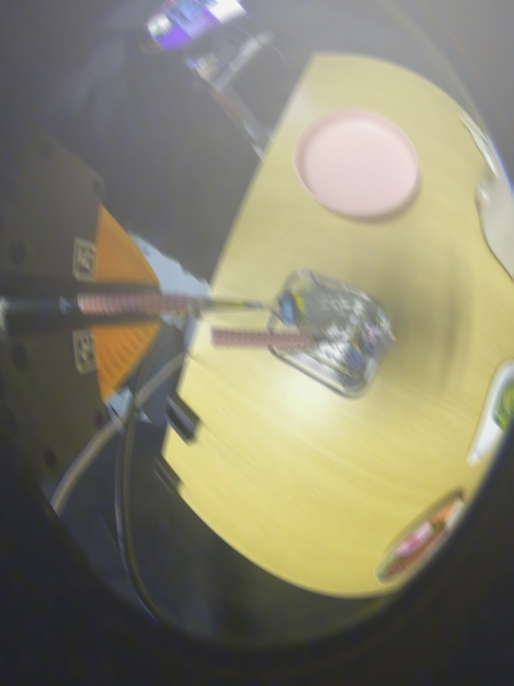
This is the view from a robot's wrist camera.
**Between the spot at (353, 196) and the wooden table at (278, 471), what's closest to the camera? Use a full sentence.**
Between the spot at (353, 196) and the wooden table at (278, 471), the lens is nearest to the spot at (353, 196).

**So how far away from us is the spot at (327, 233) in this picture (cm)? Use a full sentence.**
The spot at (327, 233) appears at a camera distance of 26.0 cm.

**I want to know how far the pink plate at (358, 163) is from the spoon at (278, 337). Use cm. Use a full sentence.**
The actual distance between the pink plate at (358, 163) and the spoon at (278, 337) is close to 28.1 cm.

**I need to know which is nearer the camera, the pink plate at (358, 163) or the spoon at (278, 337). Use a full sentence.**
The nearer to the camera, of the pink plate at (358, 163) and the spoon at (278, 337), is the spoon.

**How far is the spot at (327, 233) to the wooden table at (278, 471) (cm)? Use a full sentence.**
The direct distance between the spot at (327, 233) and the wooden table at (278, 471) works out to 32.0 cm.

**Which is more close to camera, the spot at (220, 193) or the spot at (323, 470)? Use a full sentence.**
The nearer to the camera, of the spot at (220, 193) and the spot at (323, 470), is the spot at (323, 470).

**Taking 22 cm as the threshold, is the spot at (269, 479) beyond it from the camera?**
yes

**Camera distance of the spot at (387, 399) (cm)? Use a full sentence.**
The spot at (387, 399) appears at a camera distance of 21.7 cm.

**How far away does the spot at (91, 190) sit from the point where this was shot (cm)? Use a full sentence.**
From the viewpoint of this photo, the spot at (91, 190) is 4.8 cm away.

